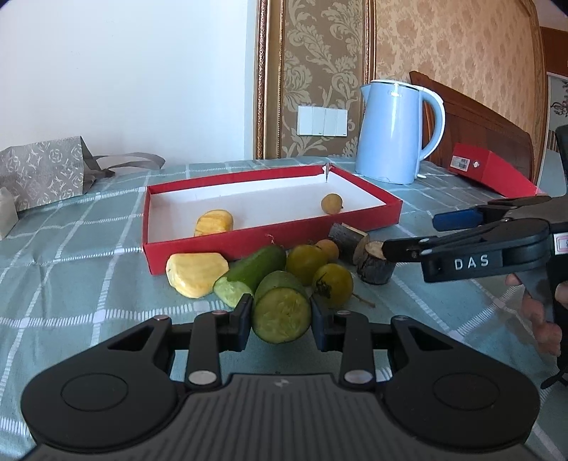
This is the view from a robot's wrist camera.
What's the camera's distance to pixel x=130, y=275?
22.3 centimetres
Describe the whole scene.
Fruit or vegetable-like items are grouped on a checked cloth in front of a shallow tray, with a few more pieces inside it. A kettle and a boxy item stand toward the back right, and a patterned item with a strap lies at the left. Black gripper parts fill the bottom of the view, and another black device reaches in from the right.
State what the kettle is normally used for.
Boiling water.
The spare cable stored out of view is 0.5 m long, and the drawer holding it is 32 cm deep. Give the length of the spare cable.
The spare cable is 0.5 m long.
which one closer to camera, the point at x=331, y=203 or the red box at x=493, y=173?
the point at x=331, y=203
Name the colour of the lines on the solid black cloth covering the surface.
The cloth is blue-grey, with pale lines.
